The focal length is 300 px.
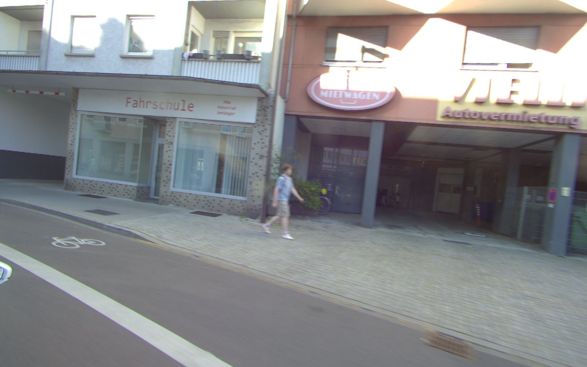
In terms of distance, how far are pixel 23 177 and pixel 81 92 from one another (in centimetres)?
616

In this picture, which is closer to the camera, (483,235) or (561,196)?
(561,196)

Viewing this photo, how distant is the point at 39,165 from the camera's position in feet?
47.9

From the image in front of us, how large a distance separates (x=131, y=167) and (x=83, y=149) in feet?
8.36

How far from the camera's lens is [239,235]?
7345 millimetres

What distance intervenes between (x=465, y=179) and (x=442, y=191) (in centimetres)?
616

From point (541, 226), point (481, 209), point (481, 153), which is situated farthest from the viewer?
point (481, 209)

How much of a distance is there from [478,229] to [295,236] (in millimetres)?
10138

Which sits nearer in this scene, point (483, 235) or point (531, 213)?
point (531, 213)

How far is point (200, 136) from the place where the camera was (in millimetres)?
10903

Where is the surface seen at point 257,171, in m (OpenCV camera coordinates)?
(-1.21, -0.62, 9.66)

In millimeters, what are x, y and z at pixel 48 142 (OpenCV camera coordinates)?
(-12161, -2366, 14915)

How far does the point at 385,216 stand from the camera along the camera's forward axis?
14.4 metres

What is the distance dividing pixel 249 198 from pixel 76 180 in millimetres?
6953

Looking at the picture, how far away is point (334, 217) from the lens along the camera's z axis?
449 inches

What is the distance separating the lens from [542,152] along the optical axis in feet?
41.5

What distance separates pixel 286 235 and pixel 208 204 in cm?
377

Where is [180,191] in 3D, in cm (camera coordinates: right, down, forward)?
(-390, 0, 1030)

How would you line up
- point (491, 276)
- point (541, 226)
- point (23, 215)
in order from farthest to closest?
point (541, 226) > point (23, 215) > point (491, 276)

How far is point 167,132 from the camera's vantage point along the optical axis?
10.4 metres

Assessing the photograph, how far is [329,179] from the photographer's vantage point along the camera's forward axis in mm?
14427

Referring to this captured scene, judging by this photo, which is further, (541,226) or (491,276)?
(541,226)

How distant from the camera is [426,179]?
76.1ft
